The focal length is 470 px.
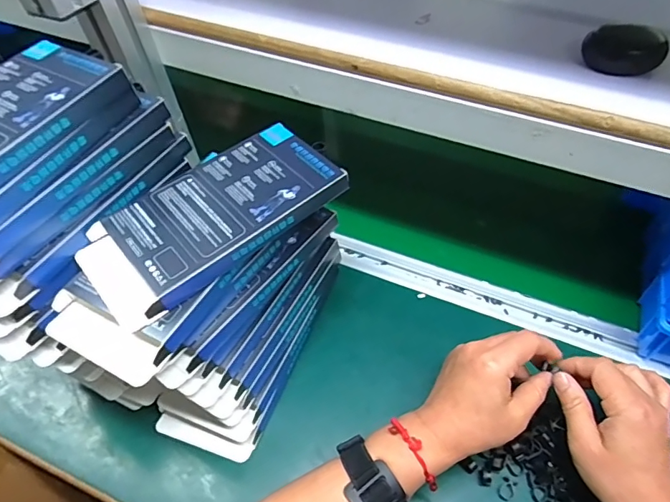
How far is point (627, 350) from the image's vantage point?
45.8 centimetres

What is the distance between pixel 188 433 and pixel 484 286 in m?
0.34

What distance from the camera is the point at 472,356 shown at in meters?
0.36

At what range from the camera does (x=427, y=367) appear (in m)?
0.46

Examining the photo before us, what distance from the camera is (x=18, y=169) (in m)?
0.33

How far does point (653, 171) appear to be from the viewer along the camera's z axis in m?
0.34

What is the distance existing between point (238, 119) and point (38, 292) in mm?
961

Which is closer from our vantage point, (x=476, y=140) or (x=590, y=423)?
(x=590, y=423)

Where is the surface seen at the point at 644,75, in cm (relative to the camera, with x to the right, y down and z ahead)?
(25.1, -14.1, 36.1)

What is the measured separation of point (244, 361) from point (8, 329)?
169 mm

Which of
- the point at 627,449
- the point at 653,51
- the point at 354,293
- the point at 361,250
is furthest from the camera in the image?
the point at 361,250

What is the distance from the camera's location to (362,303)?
50.1 cm

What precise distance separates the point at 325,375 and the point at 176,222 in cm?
20.3

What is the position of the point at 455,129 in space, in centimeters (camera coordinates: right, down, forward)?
(10.4, -10.3, 39.6)

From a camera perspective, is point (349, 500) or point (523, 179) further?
point (523, 179)

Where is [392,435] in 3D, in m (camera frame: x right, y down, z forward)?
(0.045, 0.142, 0.355)

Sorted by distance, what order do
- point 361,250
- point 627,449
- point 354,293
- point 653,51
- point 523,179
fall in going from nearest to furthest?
point 627,449 < point 653,51 < point 354,293 < point 361,250 < point 523,179

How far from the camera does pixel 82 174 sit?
14.43 inches

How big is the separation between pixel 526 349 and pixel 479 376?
0.141 feet

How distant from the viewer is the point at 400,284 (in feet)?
1.75

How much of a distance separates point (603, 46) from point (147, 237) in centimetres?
38.7

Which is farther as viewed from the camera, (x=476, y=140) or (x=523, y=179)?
(x=523, y=179)

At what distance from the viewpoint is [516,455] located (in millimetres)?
385
